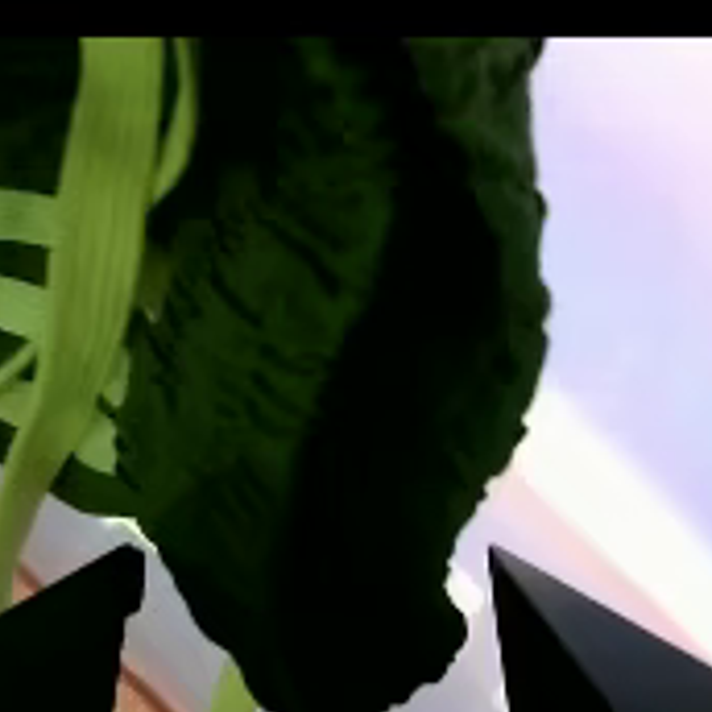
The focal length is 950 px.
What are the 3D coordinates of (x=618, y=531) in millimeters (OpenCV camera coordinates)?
(52, 35, 190)

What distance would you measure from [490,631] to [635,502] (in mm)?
47

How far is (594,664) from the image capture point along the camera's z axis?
121mm

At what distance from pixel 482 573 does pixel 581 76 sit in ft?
0.319

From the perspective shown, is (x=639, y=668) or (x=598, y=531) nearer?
(x=639, y=668)

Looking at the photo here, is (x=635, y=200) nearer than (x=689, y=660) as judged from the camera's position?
No

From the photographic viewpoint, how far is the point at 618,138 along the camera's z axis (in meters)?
0.173

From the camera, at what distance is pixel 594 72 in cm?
17.2

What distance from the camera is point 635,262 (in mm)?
177

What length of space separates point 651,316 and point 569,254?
19 mm

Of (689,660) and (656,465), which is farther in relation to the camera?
(656,465)

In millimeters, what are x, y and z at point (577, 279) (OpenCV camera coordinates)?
(41, -14, 180)

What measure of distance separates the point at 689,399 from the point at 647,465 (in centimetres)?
1.5

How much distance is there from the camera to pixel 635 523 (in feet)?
0.620

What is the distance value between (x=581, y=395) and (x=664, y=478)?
22 millimetres

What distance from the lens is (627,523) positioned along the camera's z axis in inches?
7.45

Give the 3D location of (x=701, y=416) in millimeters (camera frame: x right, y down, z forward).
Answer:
(64, 11, 181)

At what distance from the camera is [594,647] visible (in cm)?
12.4

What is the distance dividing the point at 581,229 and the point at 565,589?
68mm

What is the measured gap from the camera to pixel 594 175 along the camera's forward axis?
17.6cm

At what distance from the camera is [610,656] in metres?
0.121
